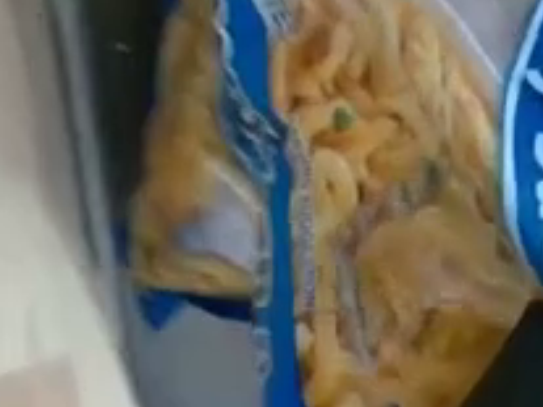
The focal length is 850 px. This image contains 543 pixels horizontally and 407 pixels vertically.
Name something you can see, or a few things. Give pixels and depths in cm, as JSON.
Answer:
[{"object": "dark bin", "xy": [108, 114], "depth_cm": 23.6}, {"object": "blue packet", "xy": [489, 114], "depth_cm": 10.5}]

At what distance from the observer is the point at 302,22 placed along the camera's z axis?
12.3cm

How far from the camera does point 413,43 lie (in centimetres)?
11.2

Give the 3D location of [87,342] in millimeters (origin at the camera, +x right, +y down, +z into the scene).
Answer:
(-51, 40, 262)

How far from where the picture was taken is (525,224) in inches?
3.96

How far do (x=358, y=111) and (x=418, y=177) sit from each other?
13mm

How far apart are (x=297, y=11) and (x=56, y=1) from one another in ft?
0.364

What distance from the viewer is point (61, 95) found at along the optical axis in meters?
0.228

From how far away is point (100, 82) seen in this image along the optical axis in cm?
23.1

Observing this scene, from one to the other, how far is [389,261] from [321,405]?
0.078 ft

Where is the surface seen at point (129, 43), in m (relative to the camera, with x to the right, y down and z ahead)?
(-0.035, -0.041, 0.231)

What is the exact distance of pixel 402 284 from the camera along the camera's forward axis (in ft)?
0.374

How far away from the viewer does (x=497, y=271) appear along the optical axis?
0.105 m

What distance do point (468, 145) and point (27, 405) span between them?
0.191 metres

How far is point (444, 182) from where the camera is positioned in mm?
109
